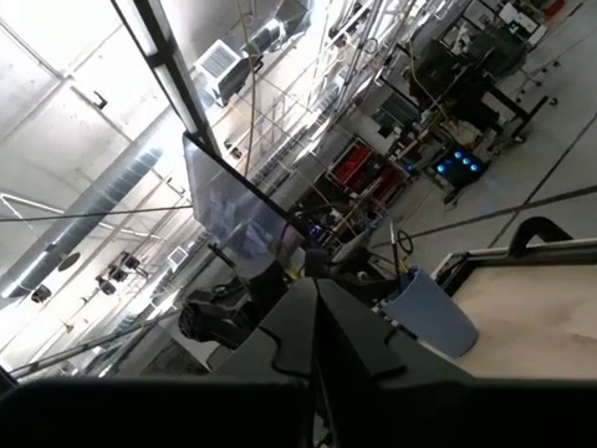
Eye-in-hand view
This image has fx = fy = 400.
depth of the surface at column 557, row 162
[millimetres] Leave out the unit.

3283

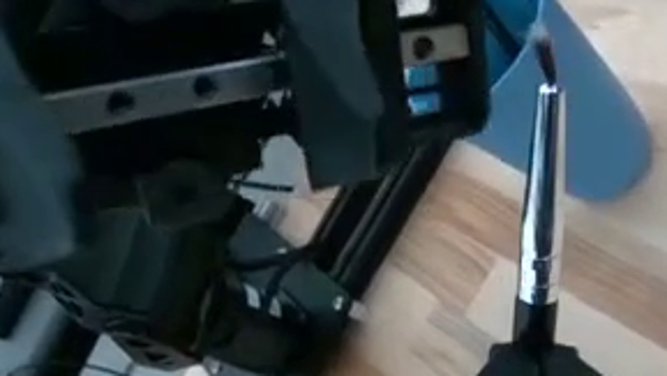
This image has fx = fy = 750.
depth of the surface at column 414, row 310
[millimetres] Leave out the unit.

494

